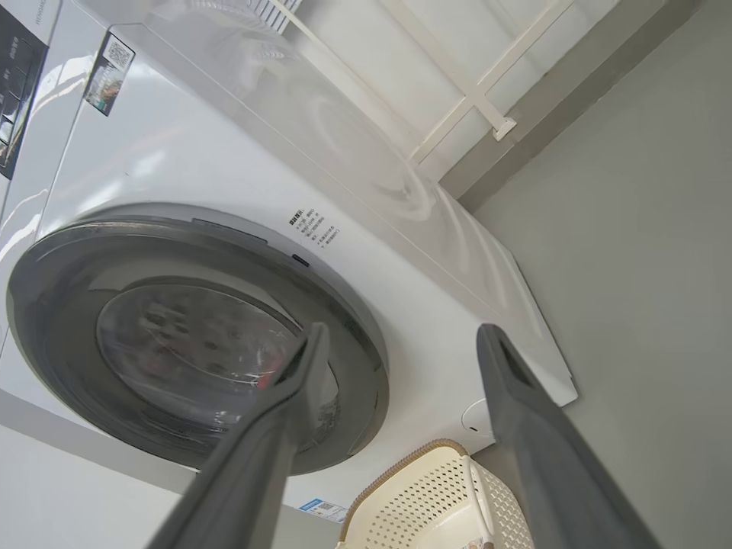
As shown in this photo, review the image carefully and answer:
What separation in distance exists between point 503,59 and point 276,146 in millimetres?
1011

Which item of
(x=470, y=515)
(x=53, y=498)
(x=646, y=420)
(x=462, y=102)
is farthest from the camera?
(x=53, y=498)

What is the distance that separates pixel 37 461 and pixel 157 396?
4.957 feet

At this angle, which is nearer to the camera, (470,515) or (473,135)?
(470,515)

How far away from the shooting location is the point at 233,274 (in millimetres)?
405

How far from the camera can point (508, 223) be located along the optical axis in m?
1.031

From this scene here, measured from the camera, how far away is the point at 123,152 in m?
0.376

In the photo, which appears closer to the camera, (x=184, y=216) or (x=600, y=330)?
(x=184, y=216)

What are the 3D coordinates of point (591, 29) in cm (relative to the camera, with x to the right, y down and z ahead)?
(69.1, -75.6, 114.4)

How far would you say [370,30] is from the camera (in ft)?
3.835

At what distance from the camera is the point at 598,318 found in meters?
0.617

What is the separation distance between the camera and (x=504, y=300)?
0.581 metres

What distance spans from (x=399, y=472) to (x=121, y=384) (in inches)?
17.59

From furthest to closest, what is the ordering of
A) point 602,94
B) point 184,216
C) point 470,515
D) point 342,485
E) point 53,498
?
point 53,498, point 602,94, point 342,485, point 470,515, point 184,216

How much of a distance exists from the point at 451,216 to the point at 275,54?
0.384 m

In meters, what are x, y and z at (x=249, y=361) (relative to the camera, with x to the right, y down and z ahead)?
(-0.194, 0.143, 0.619)

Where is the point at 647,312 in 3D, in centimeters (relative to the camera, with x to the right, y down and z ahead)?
(43.6, 5.7, 54.8)

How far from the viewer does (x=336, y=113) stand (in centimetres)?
60.4

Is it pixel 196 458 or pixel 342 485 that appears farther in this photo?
pixel 342 485

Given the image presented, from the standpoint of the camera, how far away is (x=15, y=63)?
1.124ft

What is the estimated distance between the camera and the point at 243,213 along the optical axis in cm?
40.2

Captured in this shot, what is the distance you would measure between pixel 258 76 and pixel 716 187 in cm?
71.7

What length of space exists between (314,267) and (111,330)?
1.020 ft
